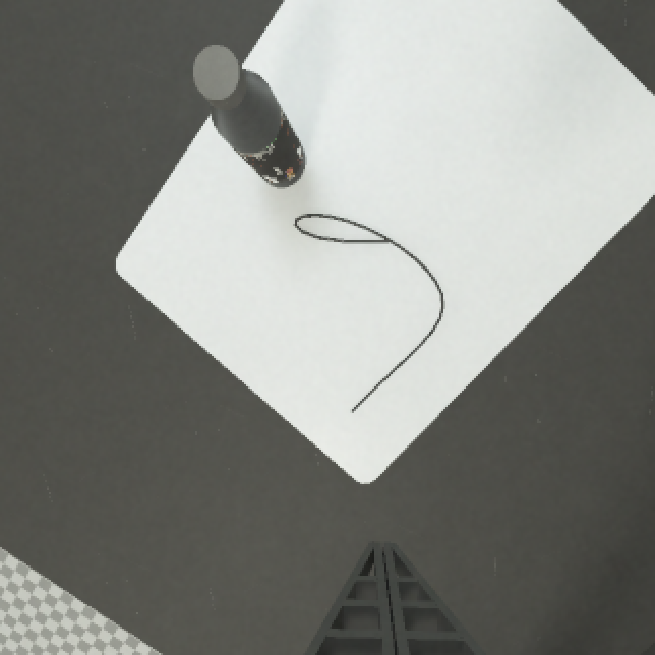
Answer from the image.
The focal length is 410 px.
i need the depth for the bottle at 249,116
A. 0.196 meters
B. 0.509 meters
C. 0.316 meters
C. 0.316 meters

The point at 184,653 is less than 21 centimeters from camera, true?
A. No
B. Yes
A. No

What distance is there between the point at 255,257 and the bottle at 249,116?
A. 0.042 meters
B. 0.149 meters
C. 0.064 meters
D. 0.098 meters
B. 0.149 meters

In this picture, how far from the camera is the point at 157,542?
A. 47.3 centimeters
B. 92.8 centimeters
A. 47.3 centimeters

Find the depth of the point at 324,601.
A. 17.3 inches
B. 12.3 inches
A. 17.3 inches

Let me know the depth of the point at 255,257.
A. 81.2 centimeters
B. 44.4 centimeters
B. 44.4 centimeters

